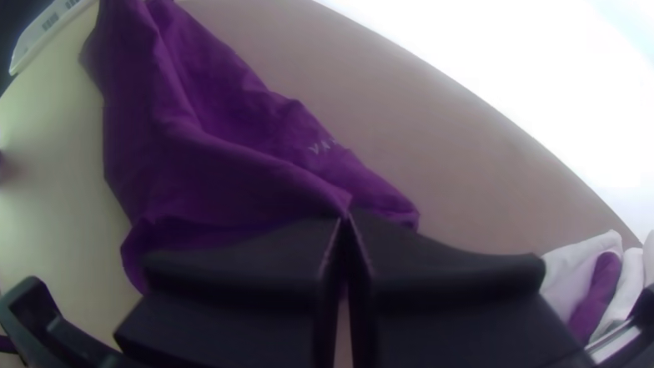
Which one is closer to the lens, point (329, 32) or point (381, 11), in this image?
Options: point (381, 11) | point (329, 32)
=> point (329, 32)
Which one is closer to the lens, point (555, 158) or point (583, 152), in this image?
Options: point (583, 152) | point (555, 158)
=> point (555, 158)
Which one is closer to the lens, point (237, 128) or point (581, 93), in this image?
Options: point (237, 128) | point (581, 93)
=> point (237, 128)
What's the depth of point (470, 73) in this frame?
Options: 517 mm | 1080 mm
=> 517 mm
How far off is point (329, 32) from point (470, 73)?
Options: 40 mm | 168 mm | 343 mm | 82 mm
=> 343 mm
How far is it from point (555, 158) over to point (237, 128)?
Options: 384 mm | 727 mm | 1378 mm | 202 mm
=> 384 mm
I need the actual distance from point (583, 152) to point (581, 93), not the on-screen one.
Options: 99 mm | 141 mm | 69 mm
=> 141 mm
